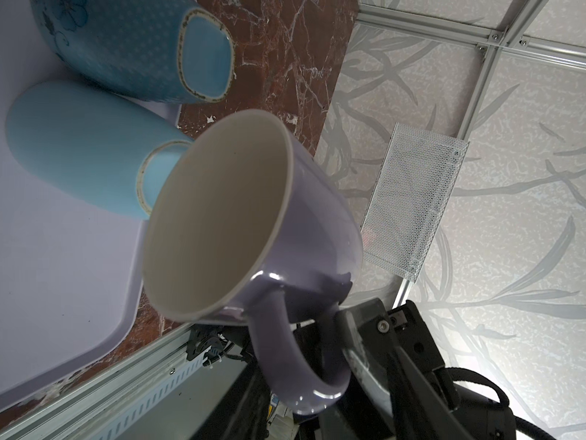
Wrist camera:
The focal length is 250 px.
Is the end effector offset to the right relative to the blue mug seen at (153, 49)?
A. No B. Yes
B
To end up at the handle, should the blue mug be nudged left or right?
A. left B. right
B
In the frame, which way do you look from the handle to find the blue mug: down or up?
A. up B. down
A
The blue mug doesn't move, so does the handle have to travel farther from the camera or closer to the camera to get to it?
A. farther B. closer
A
